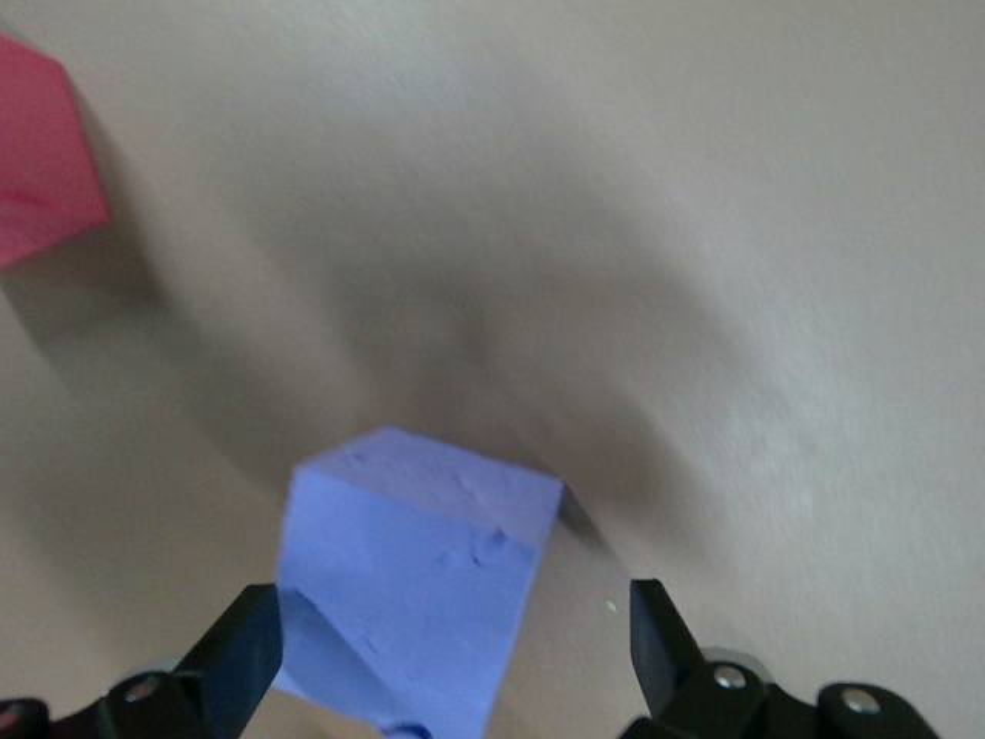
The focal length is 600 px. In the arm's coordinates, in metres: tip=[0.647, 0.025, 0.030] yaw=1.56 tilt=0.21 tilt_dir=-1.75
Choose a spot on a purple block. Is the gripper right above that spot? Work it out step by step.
Purple block: pixel (414, 591)
Spot straight below the gripper: (457, 588)
Error right in the picture ≈ -0.002 m
Error up in the picture ≈ 0.012 m
Picture right, in the arm's axes = (cos(yaw), sin(yaw)) = (cos(1.56), sin(1.56)) = (0.011, 1.000)
Picture up, in the arm's axes = (-sin(yaw), cos(yaw)) = (-1.000, 0.011)
Move = error right · picture right + error up · picture up = -0.002 · (0.011, 1.000) + 0.012 · (-1.000, 0.011) = (-0.012, -0.002) m
Target = tip + move = (0.647, 0.025) + (-0.012, -0.002) = (0.635, 0.023) m
Distance to move = √((-0.012)² + (-0.002)²) = 0.012 m
Lined up (within 0.02 m)? 0.012 < 0.02, so yes
